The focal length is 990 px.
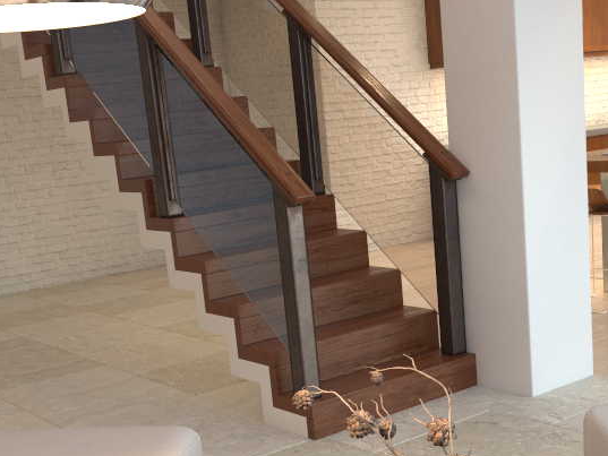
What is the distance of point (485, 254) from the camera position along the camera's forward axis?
4581mm

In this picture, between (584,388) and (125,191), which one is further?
(125,191)

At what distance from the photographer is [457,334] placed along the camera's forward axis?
4711 mm

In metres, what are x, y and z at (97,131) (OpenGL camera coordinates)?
(-1.10, 0.50, -5.42)

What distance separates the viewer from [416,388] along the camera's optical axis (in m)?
4.49

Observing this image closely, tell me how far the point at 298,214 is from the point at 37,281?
5590 millimetres

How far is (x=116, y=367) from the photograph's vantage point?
5822 mm

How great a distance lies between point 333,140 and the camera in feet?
17.3

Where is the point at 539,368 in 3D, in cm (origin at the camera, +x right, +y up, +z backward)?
(108, -65, -447)

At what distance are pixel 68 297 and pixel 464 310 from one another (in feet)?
15.4

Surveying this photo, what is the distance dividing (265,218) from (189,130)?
0.68 m

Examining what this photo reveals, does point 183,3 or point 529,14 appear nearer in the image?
point 529,14

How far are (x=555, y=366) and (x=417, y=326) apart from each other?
70cm

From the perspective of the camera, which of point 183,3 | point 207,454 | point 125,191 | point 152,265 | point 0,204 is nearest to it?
point 207,454

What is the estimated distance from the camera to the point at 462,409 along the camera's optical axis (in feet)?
14.4

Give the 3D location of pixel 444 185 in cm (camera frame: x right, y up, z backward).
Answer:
(65, 20, -461)

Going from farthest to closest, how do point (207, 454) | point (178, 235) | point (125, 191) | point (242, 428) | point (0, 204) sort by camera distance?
point (0, 204) → point (125, 191) → point (178, 235) → point (242, 428) → point (207, 454)

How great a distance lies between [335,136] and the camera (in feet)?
17.3

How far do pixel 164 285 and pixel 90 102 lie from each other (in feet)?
10.5

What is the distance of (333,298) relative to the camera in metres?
4.82

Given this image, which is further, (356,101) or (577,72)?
(356,101)

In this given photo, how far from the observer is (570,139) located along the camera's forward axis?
14.8 ft

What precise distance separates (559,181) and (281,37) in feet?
6.03
